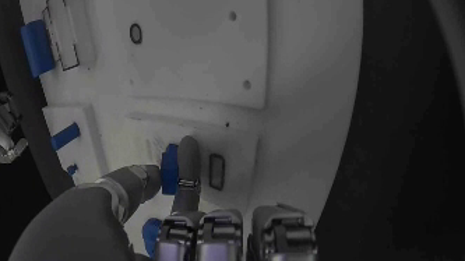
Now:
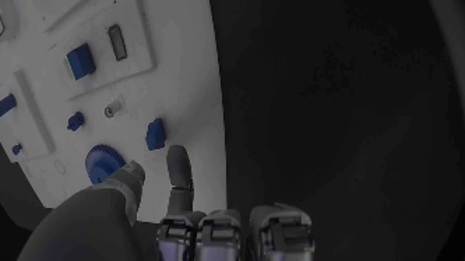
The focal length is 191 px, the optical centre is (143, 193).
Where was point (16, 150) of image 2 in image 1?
[71, 169]
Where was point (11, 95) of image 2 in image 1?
[76, 125]
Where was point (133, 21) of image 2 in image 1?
[242, 168]
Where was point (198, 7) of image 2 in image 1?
[313, 194]
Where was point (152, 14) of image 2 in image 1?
[264, 168]
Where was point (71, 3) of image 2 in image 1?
[172, 93]
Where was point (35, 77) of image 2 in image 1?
[107, 124]
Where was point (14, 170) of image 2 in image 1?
[63, 171]
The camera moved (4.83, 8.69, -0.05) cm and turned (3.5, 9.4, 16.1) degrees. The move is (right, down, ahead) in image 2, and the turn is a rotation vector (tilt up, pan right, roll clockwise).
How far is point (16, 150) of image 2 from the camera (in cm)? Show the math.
Same point in image 1: (71, 169)
Lens distortion: too large to triangulate
Estimated depth ≈ 27.3 cm
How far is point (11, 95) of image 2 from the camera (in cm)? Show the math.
Same point in image 1: (76, 125)
Lens distortion: too large to triangulate
Estimated depth ≈ 21.7 cm
